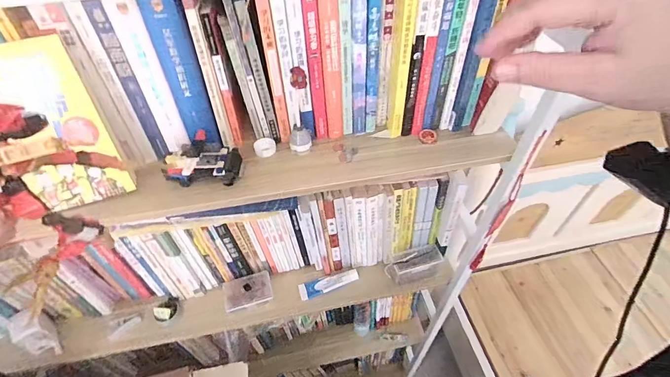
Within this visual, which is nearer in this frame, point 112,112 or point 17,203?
point 17,203

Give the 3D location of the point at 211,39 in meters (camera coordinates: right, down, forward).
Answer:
(-0.144, -0.174, 0.415)

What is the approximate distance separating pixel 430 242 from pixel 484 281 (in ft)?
1.72

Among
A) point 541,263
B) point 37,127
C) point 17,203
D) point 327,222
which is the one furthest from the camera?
point 541,263

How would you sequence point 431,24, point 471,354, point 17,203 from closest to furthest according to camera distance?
point 17,203 < point 431,24 < point 471,354

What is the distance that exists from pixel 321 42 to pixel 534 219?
35.99 inches

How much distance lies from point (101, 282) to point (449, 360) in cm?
97.4

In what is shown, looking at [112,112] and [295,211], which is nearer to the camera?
[112,112]

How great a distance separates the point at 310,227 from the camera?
2.202 ft

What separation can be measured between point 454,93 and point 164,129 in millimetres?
392

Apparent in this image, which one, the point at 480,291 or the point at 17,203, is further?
the point at 480,291

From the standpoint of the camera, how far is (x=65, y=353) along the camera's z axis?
2.195ft

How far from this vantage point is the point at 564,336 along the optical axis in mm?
1055

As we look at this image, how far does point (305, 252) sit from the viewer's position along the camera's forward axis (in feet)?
2.50

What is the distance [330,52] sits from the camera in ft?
1.44

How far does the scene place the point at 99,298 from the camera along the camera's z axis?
26.54 inches

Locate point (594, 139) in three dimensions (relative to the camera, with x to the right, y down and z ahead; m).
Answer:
(0.525, -0.098, 0.719)

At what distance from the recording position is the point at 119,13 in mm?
359

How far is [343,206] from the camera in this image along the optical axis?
64.5 centimetres

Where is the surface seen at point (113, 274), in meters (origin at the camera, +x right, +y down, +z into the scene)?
(-0.417, 0.162, 0.669)

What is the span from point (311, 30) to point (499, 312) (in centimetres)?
103.1

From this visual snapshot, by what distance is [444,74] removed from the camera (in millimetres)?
477

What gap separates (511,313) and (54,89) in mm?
1212
